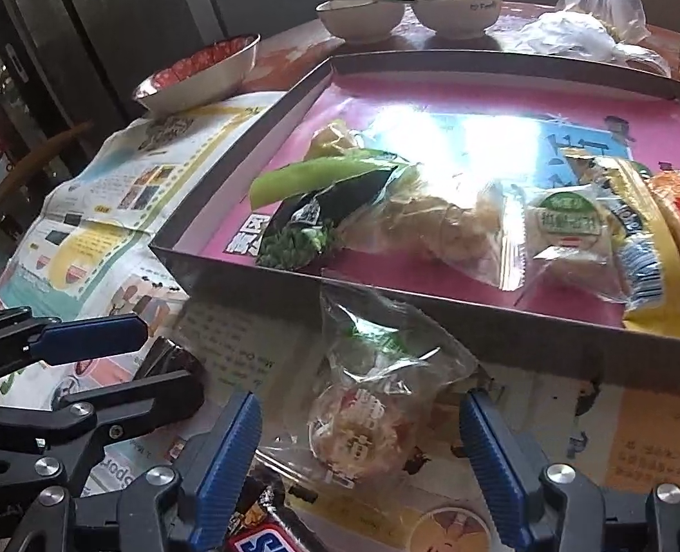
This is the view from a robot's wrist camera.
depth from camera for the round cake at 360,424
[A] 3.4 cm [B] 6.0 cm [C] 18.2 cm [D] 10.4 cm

[D] 10.4 cm

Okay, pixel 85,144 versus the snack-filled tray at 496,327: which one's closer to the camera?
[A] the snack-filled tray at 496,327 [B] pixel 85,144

[A] the snack-filled tray at 496,327

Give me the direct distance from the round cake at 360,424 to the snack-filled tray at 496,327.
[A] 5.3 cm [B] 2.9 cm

[A] 5.3 cm

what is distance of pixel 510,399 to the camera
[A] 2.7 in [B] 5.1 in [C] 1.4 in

[B] 5.1 in

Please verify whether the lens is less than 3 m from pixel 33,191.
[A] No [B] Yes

[B] Yes

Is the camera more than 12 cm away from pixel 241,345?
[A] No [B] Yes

[B] Yes

